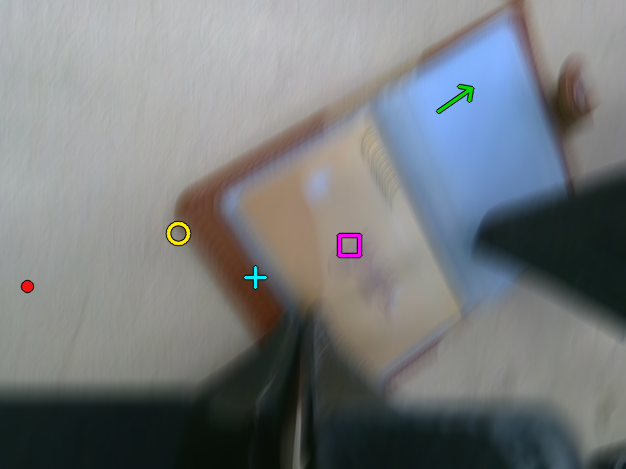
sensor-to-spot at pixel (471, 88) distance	6 inches
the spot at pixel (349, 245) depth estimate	6 inches
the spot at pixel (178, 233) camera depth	6 inches
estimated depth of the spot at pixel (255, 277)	6 inches
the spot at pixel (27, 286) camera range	5 inches
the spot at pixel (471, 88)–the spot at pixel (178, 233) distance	5 inches
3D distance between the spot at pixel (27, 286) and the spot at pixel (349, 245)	4 inches
